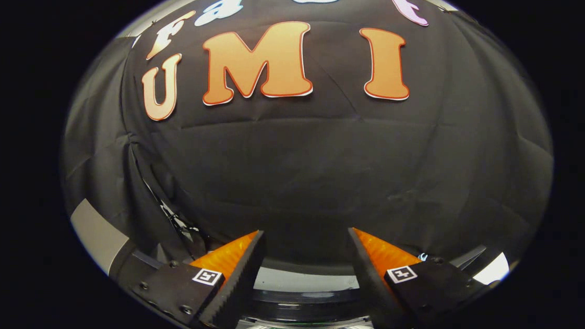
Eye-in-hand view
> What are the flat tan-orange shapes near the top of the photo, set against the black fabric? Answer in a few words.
Cut-out capital letters
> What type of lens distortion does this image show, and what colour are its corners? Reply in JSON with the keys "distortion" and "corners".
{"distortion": "fisheye", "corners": "black"}
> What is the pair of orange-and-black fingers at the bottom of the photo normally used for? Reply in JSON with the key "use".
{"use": "gripping and picking up objects"}
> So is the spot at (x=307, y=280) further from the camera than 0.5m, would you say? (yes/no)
Yes
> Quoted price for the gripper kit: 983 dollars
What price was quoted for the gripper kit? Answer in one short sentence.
The gripper kit was quoted at 983 dollars.
